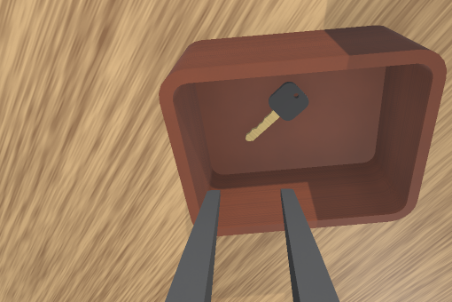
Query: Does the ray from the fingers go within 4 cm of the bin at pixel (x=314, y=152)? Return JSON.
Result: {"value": false}
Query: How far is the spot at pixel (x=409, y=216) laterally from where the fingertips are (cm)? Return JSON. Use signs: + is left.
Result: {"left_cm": -15.6}
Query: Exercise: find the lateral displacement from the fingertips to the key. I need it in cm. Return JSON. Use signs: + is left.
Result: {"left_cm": -2.4}
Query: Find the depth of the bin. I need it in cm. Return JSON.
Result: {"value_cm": 26.5}
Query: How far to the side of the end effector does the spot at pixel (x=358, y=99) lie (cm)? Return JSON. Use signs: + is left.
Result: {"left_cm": -8.4}
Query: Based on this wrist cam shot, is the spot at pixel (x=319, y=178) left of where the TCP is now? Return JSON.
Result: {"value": false}
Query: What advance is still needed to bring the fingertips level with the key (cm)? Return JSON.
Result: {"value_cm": 8.9}
